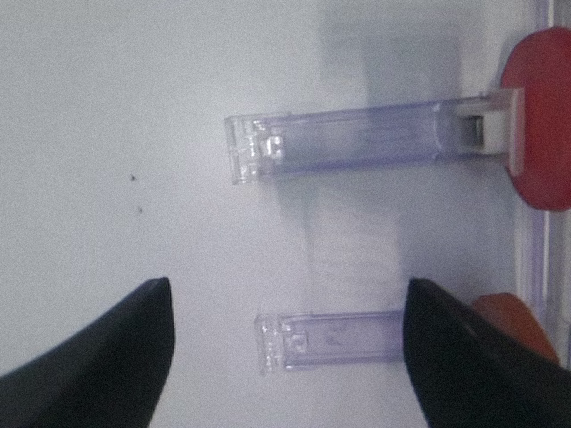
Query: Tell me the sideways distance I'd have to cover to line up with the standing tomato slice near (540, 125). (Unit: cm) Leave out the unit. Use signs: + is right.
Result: 10.6
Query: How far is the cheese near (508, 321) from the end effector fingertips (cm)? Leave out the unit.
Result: 13.4
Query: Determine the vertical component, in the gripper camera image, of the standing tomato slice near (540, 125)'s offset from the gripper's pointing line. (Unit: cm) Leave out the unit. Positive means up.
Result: 2.9
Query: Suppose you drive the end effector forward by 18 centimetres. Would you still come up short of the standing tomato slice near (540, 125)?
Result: no
